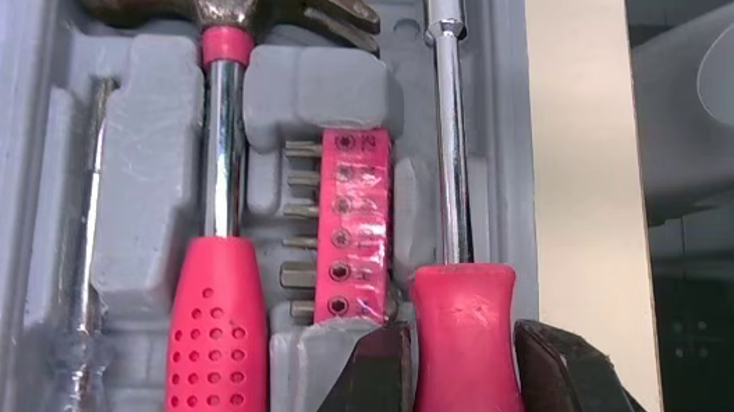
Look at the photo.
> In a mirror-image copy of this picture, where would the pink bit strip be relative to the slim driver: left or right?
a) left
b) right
a
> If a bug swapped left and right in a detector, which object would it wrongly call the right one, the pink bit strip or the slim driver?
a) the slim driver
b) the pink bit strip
a
